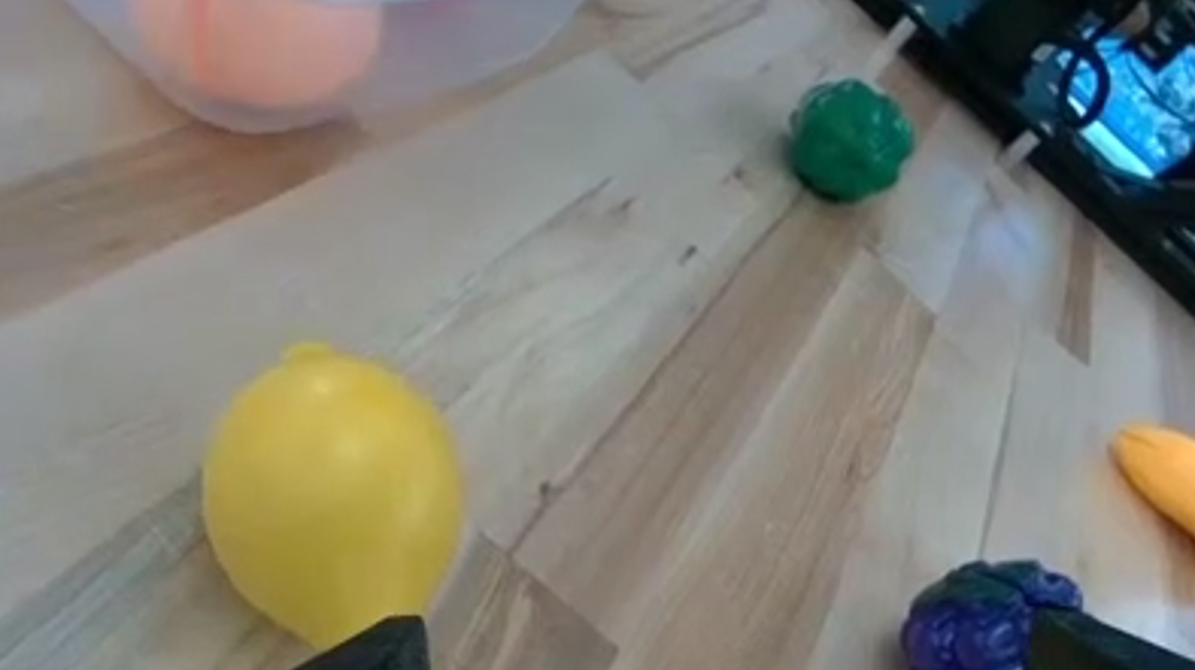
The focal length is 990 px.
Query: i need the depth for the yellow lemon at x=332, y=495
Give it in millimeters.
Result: Estimated at 153 millimeters.
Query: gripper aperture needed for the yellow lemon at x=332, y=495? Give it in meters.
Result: Maybe 0.046 meters.
